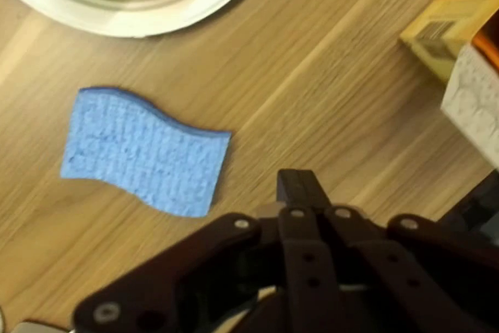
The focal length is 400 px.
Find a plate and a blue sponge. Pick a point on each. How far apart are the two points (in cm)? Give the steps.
Plate: pixel (147, 6), depth ~ 26.2 cm
Blue sponge: pixel (134, 149), depth ~ 28.5 cm
Gap across the image ~ 9.5 cm
Depth gap = 28.5 - 26.2 = 2.3 cm
Distance = sqrt(gap across the image**2 + depth gap**2) = sqrt(9.5**2 + 2.3**2) = 9.8 cm
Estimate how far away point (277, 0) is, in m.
0.277
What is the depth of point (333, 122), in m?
0.301
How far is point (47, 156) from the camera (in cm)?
30.4
